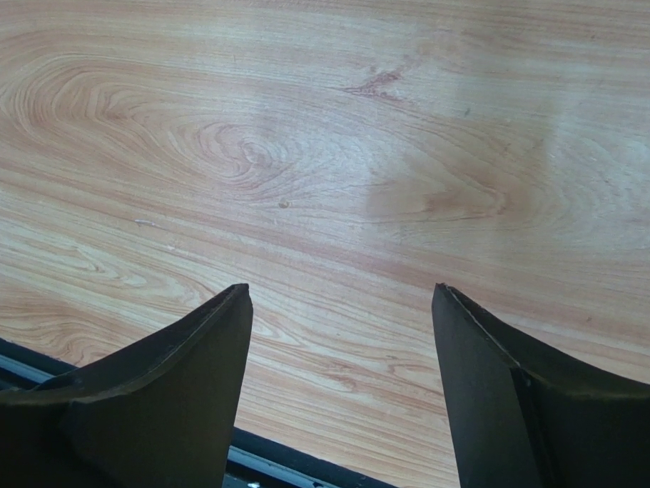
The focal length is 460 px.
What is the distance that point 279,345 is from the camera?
0.805 ft

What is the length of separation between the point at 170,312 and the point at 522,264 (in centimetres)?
18.9

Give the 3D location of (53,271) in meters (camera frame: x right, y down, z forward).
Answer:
(-0.168, 0.017, 0.289)

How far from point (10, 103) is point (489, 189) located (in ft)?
0.838

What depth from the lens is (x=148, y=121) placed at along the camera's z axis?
0.746 feet

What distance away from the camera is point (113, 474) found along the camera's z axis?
0.211 ft

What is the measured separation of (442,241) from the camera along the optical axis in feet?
0.638

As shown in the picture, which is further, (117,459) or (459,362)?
(459,362)

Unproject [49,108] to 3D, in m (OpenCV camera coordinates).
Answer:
(-0.146, -0.072, 0.247)

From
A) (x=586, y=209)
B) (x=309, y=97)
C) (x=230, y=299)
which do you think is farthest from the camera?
(x=309, y=97)

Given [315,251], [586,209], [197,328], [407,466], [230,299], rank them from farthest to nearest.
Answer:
[407,466], [315,251], [586,209], [230,299], [197,328]

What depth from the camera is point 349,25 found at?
0.179 m

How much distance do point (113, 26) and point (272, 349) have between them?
0.576 ft

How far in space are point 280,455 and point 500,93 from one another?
0.231 meters

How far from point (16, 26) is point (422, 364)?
0.265 meters

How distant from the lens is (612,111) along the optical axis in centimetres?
15.6

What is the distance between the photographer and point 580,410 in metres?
0.053

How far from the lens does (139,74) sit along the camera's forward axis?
0.220 m

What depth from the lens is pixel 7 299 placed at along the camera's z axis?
0.316 metres

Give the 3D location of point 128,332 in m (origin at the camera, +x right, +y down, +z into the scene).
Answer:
(-0.120, 0.054, 0.284)

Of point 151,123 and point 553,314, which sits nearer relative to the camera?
point 553,314

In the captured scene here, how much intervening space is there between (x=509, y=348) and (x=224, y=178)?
0.547 ft

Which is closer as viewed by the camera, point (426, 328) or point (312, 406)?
point (426, 328)
